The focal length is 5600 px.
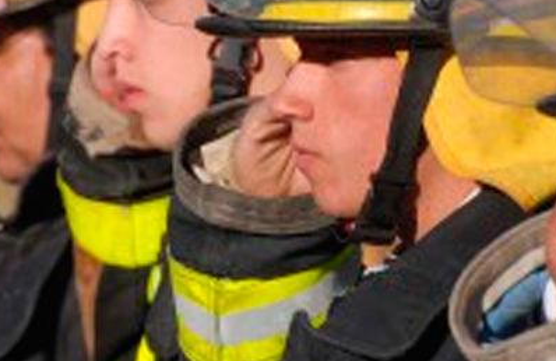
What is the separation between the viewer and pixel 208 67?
8566 millimetres

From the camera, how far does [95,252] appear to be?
9.23 meters

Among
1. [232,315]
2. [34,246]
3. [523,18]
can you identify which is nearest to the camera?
[523,18]

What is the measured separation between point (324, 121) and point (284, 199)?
0.47 metres

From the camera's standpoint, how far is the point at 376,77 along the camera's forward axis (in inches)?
295

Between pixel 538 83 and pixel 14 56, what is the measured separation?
3.74 m

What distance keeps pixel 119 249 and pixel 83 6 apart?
109 centimetres

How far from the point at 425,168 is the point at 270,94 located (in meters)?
0.68

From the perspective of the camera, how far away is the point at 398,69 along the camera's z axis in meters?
7.47

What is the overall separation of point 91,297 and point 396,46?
2.13 metres

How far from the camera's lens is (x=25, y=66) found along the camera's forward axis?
10325 millimetres

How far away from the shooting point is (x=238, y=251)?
7917mm

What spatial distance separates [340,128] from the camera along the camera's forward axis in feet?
24.5

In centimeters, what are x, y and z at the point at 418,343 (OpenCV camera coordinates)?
(18, 21, 708)

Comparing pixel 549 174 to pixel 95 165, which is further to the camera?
pixel 95 165

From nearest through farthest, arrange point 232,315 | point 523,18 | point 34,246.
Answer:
point 523,18, point 232,315, point 34,246

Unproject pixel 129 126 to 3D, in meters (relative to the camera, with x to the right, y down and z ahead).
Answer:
(-0.24, -0.09, 9.00)

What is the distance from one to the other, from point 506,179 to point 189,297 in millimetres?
873

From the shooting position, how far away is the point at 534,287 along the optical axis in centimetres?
712

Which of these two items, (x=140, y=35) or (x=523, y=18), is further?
(x=140, y=35)

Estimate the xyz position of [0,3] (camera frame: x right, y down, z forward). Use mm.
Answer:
(-508, -324, 10262)

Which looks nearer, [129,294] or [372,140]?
[372,140]

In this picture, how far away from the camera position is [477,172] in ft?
23.9
